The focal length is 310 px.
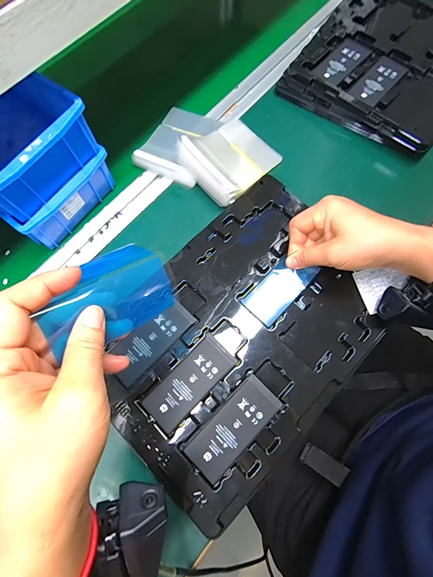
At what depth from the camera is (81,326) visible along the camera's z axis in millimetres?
180

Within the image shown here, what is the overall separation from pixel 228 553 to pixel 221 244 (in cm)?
92.6

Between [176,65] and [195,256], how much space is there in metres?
0.810

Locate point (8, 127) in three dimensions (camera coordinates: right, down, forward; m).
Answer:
(-0.247, -0.192, 0.367)

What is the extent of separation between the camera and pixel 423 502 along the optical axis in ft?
0.752

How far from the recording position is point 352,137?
0.432m

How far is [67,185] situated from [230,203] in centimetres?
19.0

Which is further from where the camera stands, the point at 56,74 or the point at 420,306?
the point at 56,74

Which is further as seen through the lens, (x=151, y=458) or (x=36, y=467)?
(x=151, y=458)

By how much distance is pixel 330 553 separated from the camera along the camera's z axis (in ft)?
0.905

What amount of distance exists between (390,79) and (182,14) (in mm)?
646

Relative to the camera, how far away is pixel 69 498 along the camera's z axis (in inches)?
5.68

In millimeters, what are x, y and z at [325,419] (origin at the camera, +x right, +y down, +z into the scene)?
(170, 203, 479)

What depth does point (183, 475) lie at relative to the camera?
289 mm

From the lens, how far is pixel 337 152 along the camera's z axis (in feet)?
1.386

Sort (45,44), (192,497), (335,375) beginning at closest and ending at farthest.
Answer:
(45,44) → (192,497) → (335,375)

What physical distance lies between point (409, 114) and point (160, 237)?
1.196ft

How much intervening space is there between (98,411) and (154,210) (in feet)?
0.940

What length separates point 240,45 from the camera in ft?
2.797

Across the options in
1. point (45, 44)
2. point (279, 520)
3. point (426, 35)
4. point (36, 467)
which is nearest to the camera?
point (36, 467)

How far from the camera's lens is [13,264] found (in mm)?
383

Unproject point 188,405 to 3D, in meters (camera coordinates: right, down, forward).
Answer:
(-0.028, 0.118, 0.310)
